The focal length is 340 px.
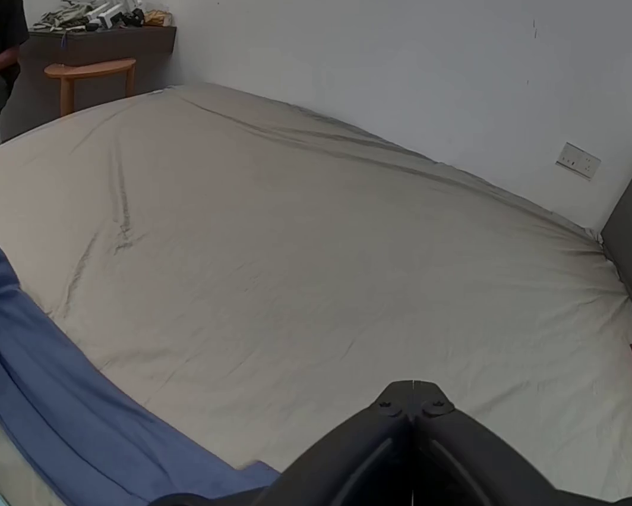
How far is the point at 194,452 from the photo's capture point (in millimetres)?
335

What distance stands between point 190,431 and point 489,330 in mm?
522

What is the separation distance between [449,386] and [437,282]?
25.2cm

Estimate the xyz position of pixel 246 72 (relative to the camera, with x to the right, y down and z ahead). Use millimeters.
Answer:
(-364, -811, 1425)

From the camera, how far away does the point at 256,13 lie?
4.149 ft

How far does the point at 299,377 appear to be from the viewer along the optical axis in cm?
44.2

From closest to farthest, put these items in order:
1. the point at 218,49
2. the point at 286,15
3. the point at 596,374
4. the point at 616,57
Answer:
the point at 596,374 < the point at 616,57 < the point at 286,15 < the point at 218,49

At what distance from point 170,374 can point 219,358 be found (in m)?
0.071

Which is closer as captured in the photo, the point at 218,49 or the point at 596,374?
the point at 596,374

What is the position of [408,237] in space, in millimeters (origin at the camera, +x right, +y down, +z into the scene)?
(217, -36, 768)

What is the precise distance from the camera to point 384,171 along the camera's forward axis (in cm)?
105.7

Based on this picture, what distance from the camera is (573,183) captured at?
1.057 meters

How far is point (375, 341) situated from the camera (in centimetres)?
51.1

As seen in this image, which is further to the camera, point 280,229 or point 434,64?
point 434,64

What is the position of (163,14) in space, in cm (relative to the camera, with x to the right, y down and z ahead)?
(-87.6, -115.8, 137.0)

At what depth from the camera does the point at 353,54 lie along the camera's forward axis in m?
1.198

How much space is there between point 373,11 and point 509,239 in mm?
1002

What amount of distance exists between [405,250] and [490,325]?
0.250m

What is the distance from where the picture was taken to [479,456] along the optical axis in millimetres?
61

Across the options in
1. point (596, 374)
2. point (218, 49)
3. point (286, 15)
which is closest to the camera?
point (596, 374)

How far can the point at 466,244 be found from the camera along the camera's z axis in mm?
792

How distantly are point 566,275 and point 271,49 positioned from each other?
1.452 metres

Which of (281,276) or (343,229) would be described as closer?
(281,276)
